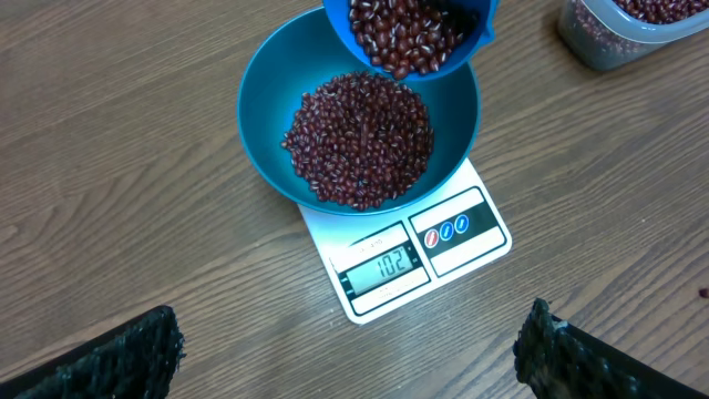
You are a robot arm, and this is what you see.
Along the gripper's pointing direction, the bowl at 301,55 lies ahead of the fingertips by 24.3 cm.
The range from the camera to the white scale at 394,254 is 29.8 cm.
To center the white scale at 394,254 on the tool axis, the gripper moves 3.3 cm to the right and 9.9 cm down.
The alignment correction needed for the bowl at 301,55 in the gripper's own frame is 4.4 cm to the left and 4.9 cm up.
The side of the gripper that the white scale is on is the right.
